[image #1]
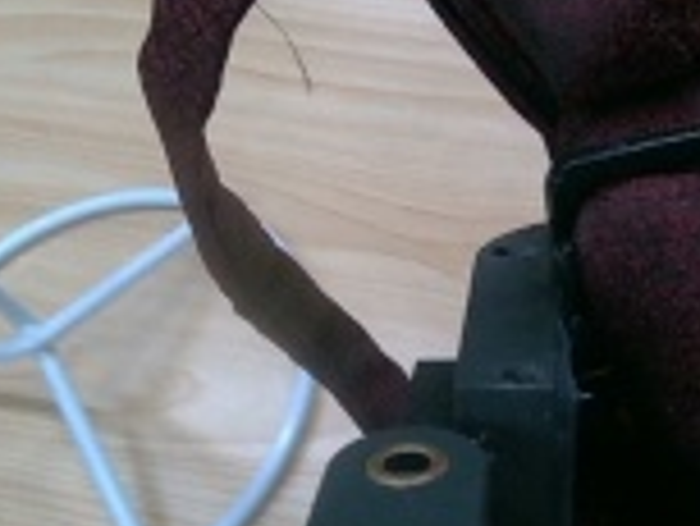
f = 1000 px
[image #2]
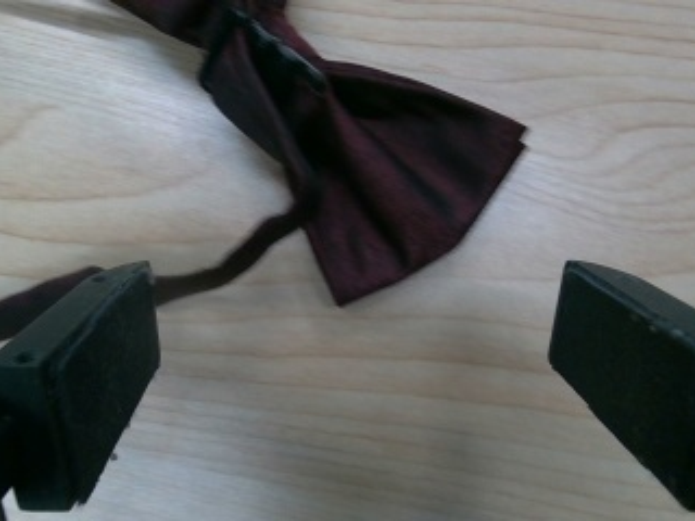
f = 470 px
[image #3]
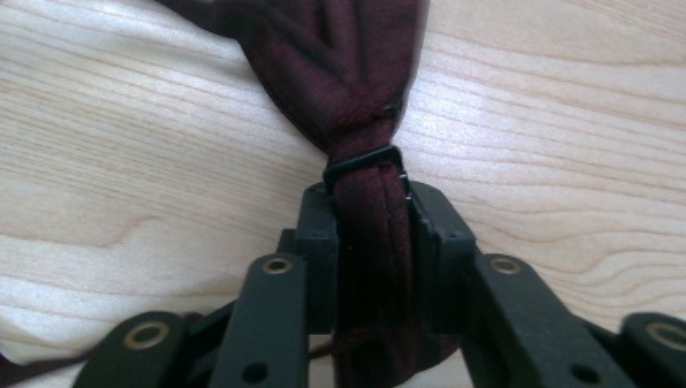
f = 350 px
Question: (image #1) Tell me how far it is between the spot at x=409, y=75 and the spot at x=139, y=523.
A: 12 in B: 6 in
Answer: B

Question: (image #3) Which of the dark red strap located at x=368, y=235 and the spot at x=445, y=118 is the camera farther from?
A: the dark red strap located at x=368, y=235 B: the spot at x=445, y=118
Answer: B

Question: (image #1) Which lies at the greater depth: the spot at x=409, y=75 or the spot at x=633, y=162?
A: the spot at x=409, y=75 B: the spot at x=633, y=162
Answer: A

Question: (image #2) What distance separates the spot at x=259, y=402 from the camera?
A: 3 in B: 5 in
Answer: B

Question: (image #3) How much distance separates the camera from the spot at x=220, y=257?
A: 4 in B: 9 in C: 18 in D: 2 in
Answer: A

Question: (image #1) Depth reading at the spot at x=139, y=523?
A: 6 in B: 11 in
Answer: B

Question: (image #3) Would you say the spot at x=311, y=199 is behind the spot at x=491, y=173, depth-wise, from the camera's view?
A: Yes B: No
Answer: B

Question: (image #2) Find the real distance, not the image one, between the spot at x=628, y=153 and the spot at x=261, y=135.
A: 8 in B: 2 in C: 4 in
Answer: C

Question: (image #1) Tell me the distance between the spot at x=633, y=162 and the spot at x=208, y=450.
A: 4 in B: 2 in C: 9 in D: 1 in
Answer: C

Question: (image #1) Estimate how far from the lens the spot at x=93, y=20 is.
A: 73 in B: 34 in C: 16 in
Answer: C

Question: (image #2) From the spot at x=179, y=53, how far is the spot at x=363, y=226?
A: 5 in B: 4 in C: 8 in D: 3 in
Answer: D

